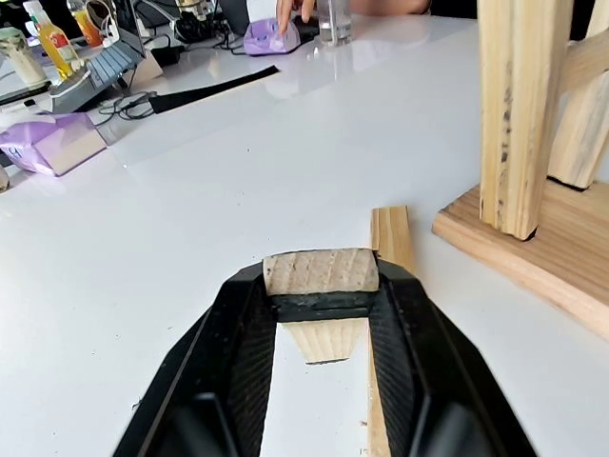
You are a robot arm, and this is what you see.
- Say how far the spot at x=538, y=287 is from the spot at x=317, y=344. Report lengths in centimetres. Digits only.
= 19
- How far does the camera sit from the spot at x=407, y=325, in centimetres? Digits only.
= 6
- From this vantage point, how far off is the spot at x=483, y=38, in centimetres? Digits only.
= 15
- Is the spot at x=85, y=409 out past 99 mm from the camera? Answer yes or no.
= Yes.
